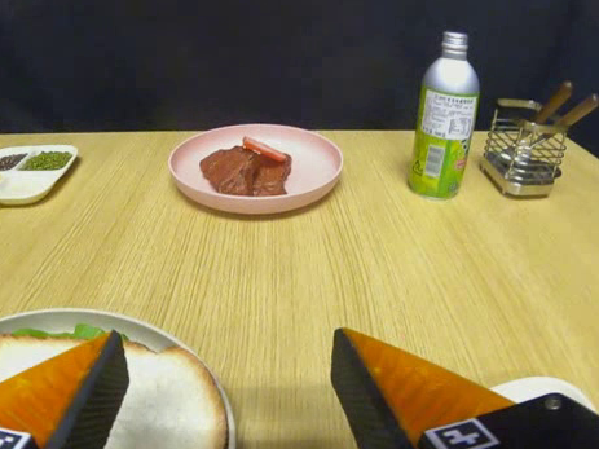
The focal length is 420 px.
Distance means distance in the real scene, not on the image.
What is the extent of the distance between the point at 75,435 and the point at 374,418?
0.08 meters

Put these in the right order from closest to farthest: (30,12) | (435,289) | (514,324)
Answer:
(514,324) → (435,289) → (30,12)

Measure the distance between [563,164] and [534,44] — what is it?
0.896 ft

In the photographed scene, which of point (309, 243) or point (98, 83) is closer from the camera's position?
point (309, 243)

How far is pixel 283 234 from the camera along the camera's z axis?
417 mm

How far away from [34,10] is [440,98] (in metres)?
0.77

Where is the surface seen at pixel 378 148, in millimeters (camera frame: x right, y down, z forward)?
(122, -128, 625)

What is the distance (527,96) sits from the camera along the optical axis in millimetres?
706

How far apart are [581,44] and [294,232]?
715mm

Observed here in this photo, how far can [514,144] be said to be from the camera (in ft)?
1.51

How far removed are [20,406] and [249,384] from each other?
181 mm

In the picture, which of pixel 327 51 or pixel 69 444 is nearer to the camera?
pixel 69 444

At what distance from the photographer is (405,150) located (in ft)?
2.04

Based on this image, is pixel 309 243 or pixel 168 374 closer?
pixel 168 374

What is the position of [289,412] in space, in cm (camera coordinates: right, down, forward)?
(-0.1, 13.1, 23.5)

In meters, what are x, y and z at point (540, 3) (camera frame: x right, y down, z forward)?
(0.466, -0.427, 0.580)

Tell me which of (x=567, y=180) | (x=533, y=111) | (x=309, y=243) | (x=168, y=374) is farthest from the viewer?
(x=567, y=180)

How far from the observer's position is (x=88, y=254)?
1.190 feet

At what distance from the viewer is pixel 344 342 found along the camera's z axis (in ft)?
0.48

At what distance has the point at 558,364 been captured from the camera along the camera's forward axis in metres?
0.26

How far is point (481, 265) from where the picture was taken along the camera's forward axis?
37.3 cm

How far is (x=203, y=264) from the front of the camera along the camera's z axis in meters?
0.37

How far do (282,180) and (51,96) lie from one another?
0.60 m
